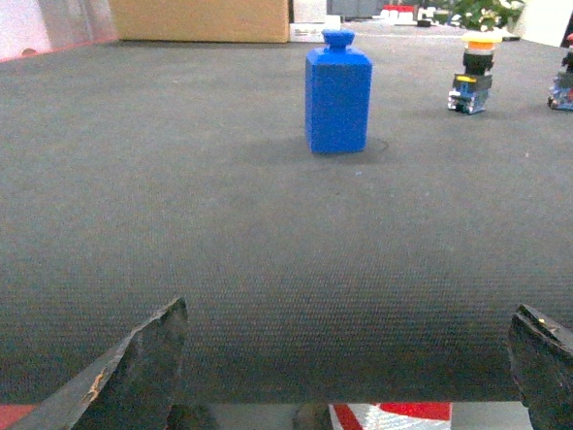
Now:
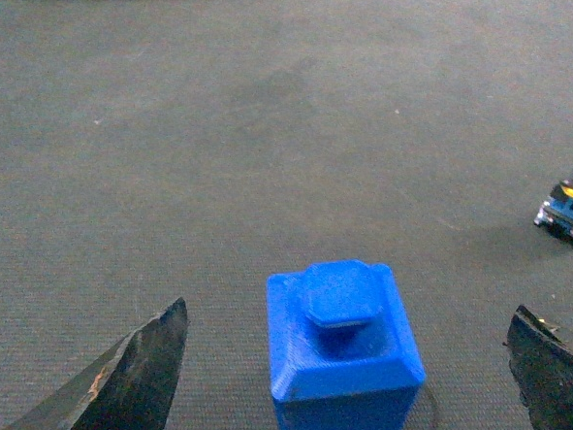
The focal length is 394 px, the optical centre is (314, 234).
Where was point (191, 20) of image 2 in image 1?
[226, 53]
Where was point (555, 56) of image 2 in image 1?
hidden
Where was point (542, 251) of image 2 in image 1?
[451, 117]
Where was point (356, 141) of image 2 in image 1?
hidden
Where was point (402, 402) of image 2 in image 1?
[364, 79]
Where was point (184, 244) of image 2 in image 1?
[244, 111]
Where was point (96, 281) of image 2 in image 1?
[196, 118]
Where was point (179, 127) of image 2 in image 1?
[231, 84]
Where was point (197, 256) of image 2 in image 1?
[253, 114]
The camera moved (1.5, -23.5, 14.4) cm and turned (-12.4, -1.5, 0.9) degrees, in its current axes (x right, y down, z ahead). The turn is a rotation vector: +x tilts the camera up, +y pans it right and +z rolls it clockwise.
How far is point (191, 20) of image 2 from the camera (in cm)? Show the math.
In image 1: (226, 53)
Lens distortion: small
Corrected for the turn = (226, 53) rotated by (12.4, 1.5, -0.9) degrees = (222, -60)
Shift in y = -60 - 20 = -80 px
Pixels from centre = -60 - 234 = -294 px
Depth = (focal length × move down - pixels from centre × move ahead) / shift = (394 × (-23.5) - (-294) × 14.4) / (-80) = (-9259 - (-4233.6)) / (-80) = -5025.4 / (-80) = 62.8 cm
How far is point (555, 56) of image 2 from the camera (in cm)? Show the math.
In image 1: hidden, so can't triangulate
Depth ≈ 51.5 cm
